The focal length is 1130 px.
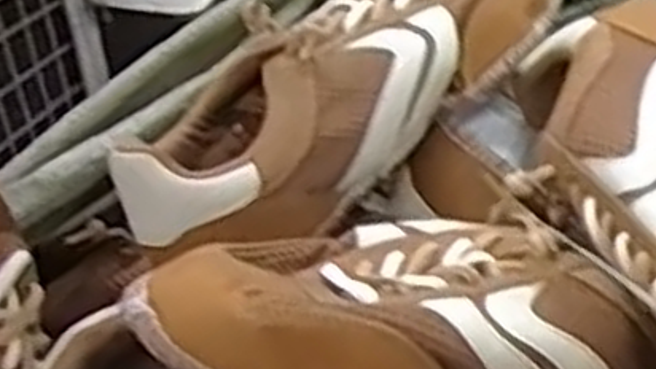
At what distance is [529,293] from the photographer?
1.258ft

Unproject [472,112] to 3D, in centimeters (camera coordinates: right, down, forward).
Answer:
(6.6, -3.3, 51.5)

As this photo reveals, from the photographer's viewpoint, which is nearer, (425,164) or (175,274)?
(175,274)

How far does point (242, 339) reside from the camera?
1.167 ft

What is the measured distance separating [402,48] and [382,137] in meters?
0.04

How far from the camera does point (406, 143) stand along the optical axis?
47.3 cm

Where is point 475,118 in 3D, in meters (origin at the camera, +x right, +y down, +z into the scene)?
(0.067, -0.030, 0.512)

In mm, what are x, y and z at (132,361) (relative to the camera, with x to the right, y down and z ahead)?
(-80, 73, 471)

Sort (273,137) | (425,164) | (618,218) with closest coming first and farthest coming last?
1. (618,218)
2. (273,137)
3. (425,164)

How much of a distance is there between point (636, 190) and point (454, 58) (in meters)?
0.11

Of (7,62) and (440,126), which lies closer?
(440,126)

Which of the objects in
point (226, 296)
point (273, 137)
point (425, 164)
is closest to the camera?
point (226, 296)

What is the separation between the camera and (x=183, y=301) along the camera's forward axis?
1.188ft

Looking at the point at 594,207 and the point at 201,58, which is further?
the point at 201,58

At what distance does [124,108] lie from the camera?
0.53 meters

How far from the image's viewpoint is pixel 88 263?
52.0 cm

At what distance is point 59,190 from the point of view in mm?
494

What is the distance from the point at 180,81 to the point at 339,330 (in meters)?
0.22

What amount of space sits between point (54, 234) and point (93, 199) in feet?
0.07

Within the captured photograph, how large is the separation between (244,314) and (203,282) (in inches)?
0.68

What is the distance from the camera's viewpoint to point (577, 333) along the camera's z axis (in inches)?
14.79

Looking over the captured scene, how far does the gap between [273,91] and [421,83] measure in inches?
2.38

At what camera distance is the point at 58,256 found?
1.687 ft
